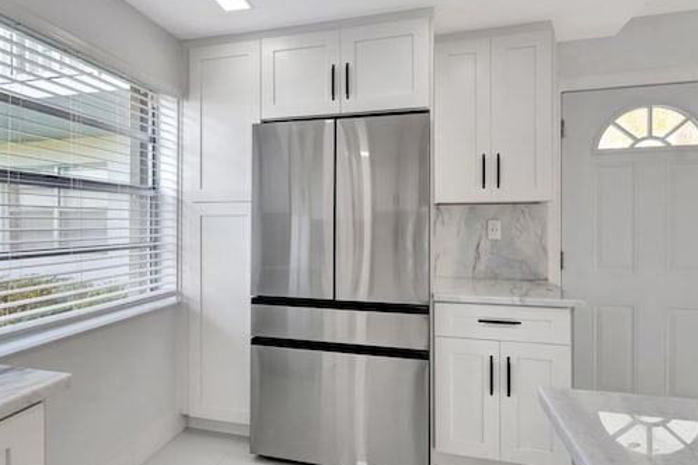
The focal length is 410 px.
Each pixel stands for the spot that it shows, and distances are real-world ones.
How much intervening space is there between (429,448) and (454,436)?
0.54 feet

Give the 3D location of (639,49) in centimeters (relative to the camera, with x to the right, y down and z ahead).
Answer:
(178, -113, 261)

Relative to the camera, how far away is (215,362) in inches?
99.0

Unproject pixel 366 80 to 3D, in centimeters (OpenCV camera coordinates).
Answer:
(9, -83, 226)

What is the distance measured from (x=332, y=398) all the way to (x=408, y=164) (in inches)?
50.6

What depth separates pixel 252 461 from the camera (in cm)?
232

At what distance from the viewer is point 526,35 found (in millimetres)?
2413

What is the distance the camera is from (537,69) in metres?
2.42

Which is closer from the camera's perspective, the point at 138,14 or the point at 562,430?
the point at 562,430

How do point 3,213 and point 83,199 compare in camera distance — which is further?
point 83,199

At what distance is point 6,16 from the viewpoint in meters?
1.50

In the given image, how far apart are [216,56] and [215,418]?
2214mm

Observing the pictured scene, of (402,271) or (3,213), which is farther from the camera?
(402,271)

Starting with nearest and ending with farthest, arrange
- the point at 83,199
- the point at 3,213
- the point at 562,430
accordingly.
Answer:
the point at 562,430 < the point at 3,213 < the point at 83,199

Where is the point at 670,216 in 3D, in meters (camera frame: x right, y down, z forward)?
(1.92, -0.10, 2.57)

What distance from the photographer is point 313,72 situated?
2330 millimetres

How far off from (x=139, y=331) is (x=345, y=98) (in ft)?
5.60

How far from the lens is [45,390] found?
3.04ft

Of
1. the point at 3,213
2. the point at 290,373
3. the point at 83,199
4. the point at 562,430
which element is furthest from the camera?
the point at 290,373

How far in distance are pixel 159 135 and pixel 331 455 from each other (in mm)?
2071

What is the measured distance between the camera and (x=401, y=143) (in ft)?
6.97

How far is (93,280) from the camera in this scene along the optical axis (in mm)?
1980

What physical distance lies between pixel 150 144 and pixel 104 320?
3.42 feet
